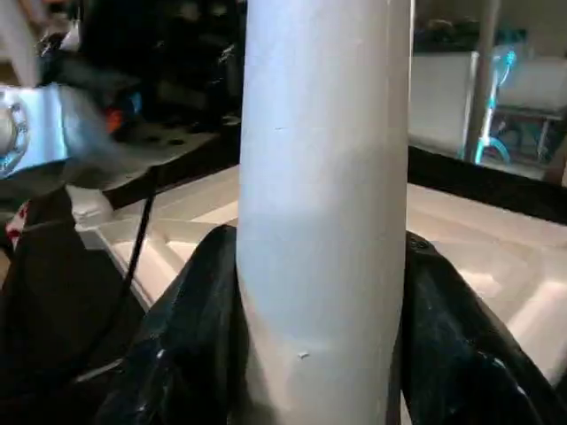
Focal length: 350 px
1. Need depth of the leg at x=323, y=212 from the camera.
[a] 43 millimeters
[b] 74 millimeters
[b]
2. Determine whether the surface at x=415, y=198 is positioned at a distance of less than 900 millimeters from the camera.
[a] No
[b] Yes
[b]
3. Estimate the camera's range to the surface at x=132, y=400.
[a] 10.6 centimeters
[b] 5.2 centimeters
[b]
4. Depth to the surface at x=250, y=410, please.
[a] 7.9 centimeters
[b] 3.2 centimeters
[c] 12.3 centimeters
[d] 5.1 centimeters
[a]
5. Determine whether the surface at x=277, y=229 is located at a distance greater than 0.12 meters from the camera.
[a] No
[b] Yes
[a]
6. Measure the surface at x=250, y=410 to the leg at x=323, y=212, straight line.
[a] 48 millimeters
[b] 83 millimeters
[a]
